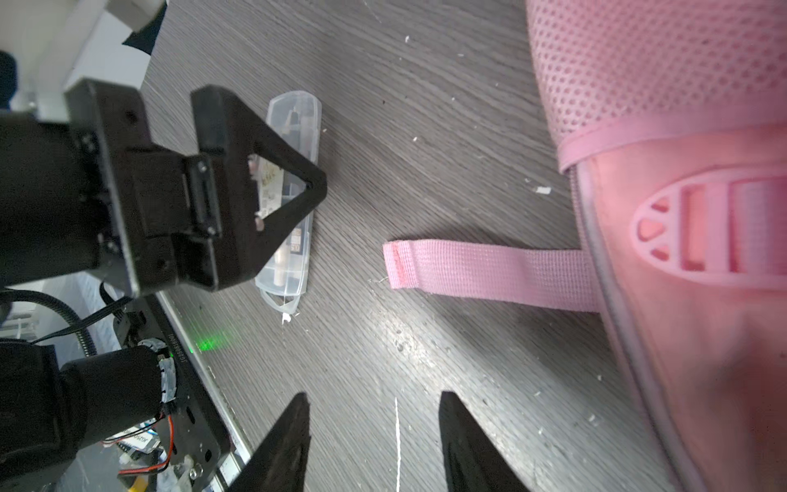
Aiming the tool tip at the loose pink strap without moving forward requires 5 centimetres right and 2 centimetres up.
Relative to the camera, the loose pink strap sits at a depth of 13 centimetres.
